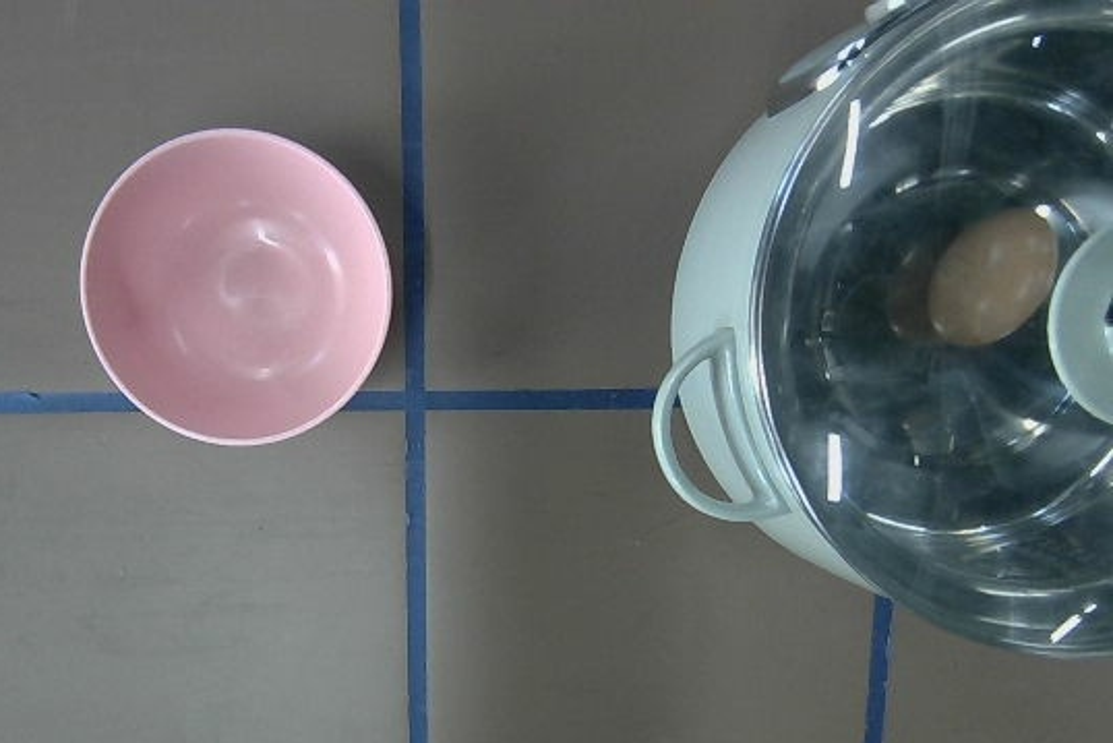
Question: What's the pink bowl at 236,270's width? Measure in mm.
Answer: That'd be about 134 mm.

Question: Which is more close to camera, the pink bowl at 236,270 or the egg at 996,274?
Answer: It's the egg.

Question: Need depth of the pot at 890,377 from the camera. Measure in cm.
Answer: Depth: 43.1 cm.

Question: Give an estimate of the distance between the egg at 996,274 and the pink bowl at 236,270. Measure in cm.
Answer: Close to 33.4 cm.

